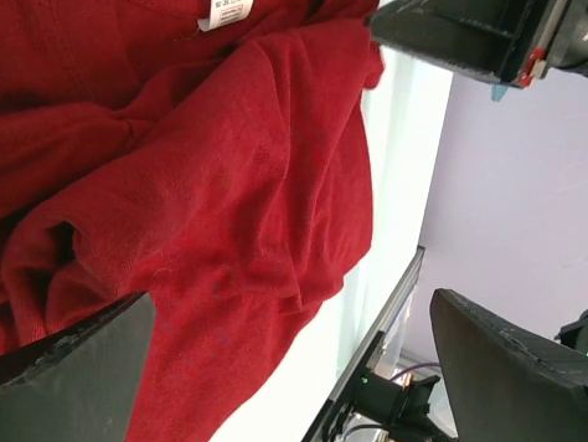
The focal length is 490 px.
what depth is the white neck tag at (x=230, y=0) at Its depth is about 199 millimeters.
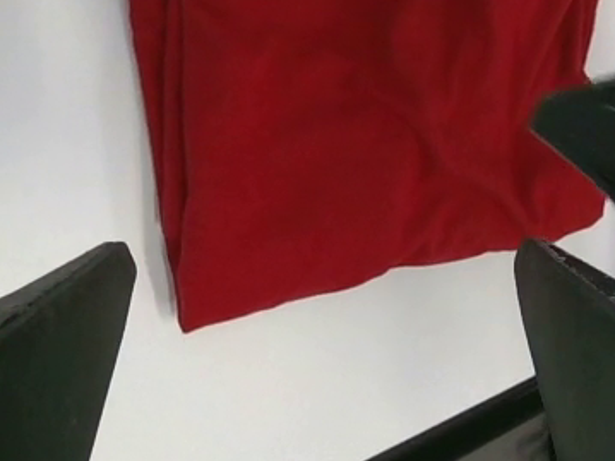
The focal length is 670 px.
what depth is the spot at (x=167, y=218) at Its depth is about 301 millimeters.
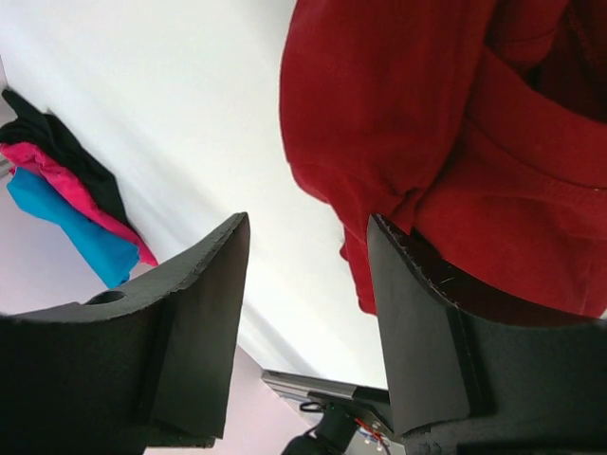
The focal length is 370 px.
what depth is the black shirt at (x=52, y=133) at Its depth is about 691 millimeters.
